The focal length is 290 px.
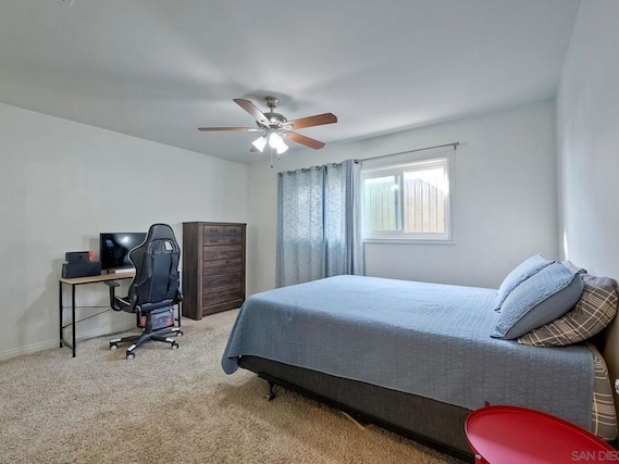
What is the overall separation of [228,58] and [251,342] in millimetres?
2000

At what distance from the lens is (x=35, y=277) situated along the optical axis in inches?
117

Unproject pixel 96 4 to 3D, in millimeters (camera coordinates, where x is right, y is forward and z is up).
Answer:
(-1135, 1578, 1211)

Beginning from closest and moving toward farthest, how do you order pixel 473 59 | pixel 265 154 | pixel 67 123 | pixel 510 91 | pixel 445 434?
pixel 445 434 < pixel 473 59 < pixel 510 91 < pixel 67 123 < pixel 265 154

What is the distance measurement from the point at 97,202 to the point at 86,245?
0.49 metres

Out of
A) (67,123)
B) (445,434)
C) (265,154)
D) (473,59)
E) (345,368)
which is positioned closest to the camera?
(445,434)

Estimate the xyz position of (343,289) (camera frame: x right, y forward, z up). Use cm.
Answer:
(30, 253, -51)

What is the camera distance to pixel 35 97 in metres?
2.63

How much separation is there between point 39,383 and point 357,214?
3361 mm

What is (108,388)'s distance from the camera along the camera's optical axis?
87.0 inches

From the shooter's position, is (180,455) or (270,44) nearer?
(180,455)

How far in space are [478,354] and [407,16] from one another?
5.95ft

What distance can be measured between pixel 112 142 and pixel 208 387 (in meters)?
3.01

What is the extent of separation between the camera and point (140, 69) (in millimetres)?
2152

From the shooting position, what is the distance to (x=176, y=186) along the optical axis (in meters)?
4.13

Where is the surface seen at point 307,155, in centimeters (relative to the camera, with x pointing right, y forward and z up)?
(-3, 430, 112)

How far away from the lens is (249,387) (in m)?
2.21

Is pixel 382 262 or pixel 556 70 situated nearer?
pixel 556 70

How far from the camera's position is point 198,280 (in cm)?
395

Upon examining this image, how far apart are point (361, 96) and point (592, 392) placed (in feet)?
8.00

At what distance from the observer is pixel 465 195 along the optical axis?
3.03 metres

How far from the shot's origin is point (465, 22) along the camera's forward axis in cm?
166

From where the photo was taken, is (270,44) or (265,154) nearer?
(270,44)
